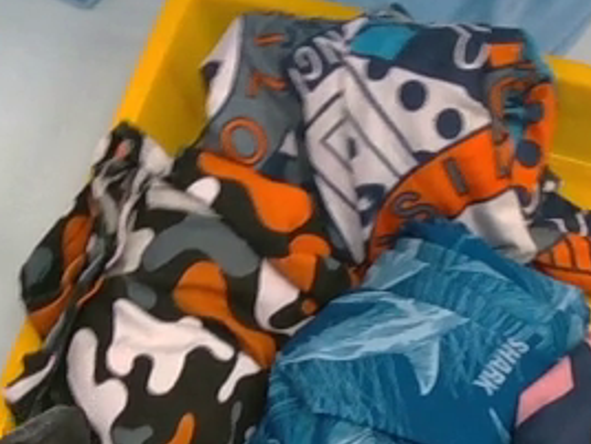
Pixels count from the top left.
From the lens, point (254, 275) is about 356mm away.
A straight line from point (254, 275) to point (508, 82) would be 128mm long.
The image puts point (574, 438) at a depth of 301mm.
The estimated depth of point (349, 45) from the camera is 359mm.
